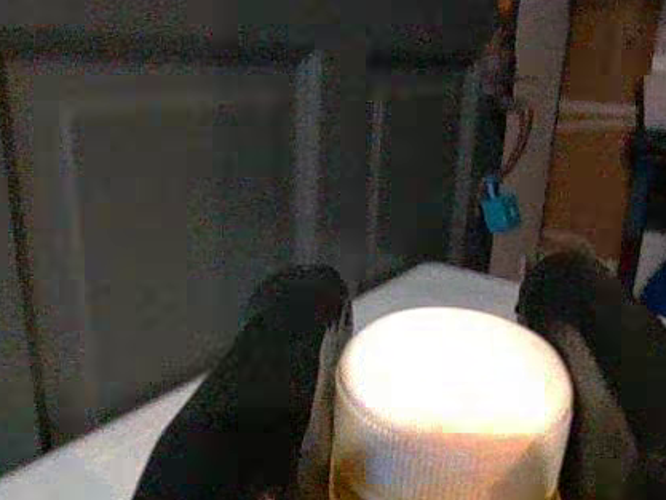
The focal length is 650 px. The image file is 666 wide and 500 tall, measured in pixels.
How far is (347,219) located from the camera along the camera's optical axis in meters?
0.625

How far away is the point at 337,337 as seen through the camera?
0.268ft

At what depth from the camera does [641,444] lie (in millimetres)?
58

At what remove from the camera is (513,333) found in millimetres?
79

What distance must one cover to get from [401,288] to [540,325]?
0.579m

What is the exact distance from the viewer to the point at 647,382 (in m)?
0.063

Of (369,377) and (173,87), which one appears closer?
(369,377)

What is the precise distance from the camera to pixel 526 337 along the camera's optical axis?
0.078m

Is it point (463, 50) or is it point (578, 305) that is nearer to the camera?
point (578, 305)

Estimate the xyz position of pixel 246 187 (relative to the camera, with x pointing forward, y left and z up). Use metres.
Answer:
(0.500, 0.065, 0.047)

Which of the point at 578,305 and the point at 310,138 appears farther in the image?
the point at 310,138

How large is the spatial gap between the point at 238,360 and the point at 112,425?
14.78 inches

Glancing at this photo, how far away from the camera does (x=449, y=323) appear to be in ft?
0.269

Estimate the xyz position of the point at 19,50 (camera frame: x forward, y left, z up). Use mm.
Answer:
(336, 155, 99)

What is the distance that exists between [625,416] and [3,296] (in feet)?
1.179

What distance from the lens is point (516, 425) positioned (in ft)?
0.214

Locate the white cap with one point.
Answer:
(451, 406)
